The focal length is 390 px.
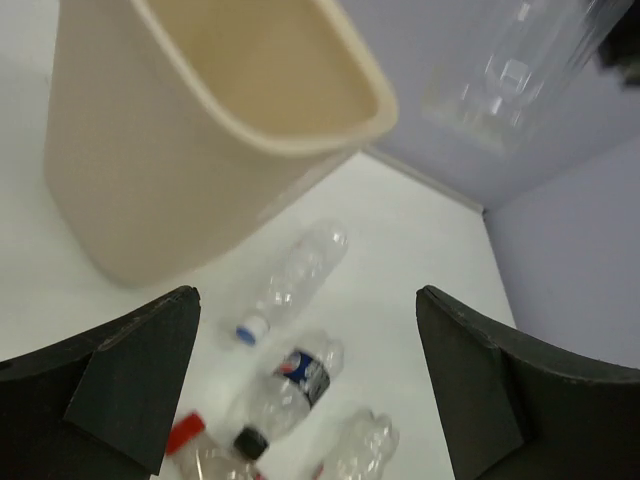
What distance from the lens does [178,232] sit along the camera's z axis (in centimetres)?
29.2

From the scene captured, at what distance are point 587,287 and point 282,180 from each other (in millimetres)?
832

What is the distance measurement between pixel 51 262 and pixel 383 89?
335mm

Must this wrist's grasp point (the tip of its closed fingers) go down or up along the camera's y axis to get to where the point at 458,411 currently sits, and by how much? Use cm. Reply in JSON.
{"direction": "down", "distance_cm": 2.8}

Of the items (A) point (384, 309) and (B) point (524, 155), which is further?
(B) point (524, 155)

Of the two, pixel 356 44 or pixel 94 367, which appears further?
pixel 356 44

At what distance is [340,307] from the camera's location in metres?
0.55

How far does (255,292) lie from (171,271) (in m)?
0.12

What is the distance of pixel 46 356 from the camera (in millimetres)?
79

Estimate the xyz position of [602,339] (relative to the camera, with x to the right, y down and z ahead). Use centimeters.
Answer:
(56.1, 18.8, 77.7)

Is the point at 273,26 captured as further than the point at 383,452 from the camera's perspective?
No

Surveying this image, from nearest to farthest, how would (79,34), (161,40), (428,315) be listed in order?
(428,315), (161,40), (79,34)

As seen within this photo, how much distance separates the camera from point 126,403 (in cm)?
9.2

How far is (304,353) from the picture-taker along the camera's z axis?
0.43 metres

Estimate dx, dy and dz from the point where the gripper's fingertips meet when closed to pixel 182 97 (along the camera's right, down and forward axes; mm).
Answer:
(-66, -92, 49)

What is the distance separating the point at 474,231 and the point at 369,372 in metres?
0.54

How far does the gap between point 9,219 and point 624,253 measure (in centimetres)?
99.6

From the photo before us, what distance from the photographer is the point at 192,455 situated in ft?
1.10

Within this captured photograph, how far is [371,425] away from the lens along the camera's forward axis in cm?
43.4

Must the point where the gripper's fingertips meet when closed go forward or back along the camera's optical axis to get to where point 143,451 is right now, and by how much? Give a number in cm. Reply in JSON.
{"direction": "back", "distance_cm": 4.8}

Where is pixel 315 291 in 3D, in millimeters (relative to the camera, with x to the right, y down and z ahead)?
(-9, 59, 502)

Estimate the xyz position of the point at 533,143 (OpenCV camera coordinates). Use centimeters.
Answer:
(45.3, -22.0, 83.5)

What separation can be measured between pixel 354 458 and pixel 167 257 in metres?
0.29

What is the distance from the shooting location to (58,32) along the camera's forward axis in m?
0.26

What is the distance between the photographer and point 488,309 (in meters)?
0.81

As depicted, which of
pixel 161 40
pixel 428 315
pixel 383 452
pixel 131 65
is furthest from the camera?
pixel 383 452

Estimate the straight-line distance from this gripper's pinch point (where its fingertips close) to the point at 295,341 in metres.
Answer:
0.35
